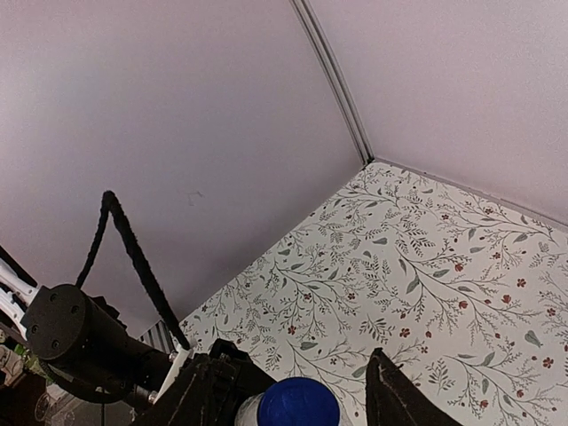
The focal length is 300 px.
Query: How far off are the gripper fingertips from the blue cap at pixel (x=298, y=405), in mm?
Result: My estimate: 14mm.
